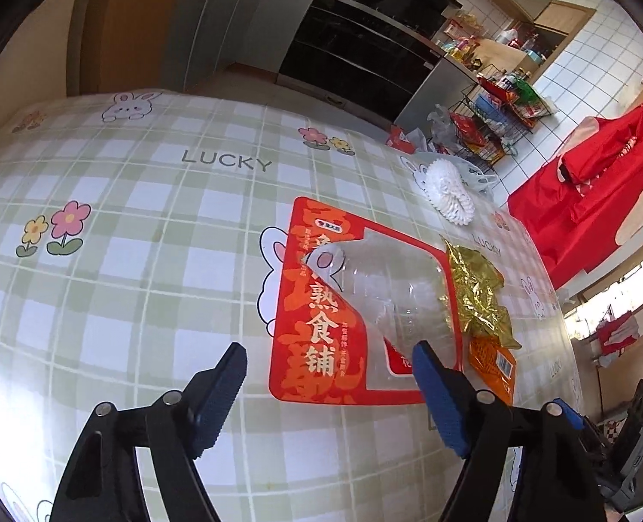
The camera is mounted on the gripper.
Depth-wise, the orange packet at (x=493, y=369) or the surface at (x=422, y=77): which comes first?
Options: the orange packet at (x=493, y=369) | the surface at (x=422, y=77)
the orange packet at (x=493, y=369)
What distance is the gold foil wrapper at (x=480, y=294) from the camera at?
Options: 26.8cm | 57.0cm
26.8cm
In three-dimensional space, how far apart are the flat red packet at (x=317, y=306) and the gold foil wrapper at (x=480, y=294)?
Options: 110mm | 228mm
228mm
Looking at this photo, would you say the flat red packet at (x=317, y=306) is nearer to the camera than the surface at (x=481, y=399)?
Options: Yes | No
No
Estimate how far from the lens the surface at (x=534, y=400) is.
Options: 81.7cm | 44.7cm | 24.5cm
24.5cm
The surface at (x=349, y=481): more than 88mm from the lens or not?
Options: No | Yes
Yes
